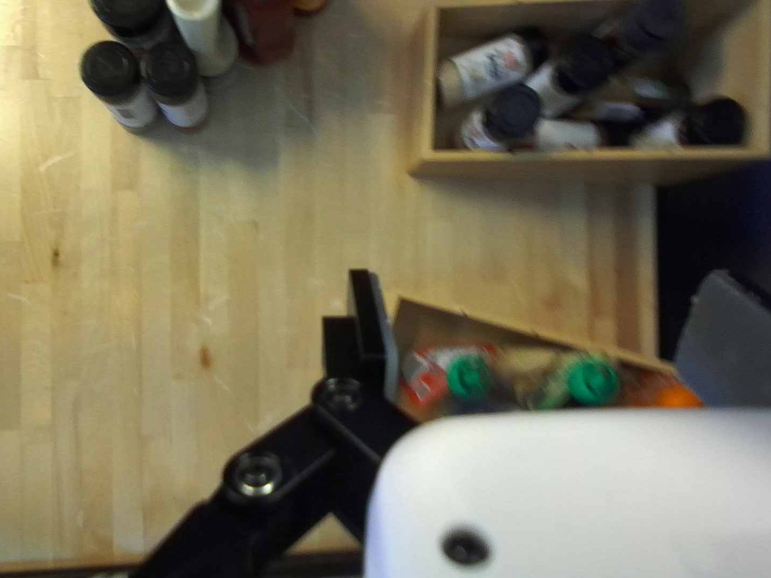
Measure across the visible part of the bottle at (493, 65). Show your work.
Actual size ~ 10.7 cm
Edges: (438, 87), (546, 45)
Size in pixels = sqrt((546 - 438)**2 + (87 - 45)**2) = 116 px
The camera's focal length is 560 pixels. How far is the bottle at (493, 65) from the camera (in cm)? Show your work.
Distance from the camera = focal length * actual size / size in pixels = 560 * 10.7 / 116 = 51.7 cm
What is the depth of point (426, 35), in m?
0.507
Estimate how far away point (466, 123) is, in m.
0.519
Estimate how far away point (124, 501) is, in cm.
54.2
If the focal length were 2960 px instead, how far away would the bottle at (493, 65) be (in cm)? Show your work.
Distance from the camera = focal length * actual size / size in pixels = 2960 * 10.7 / 116 = 273.0 cm
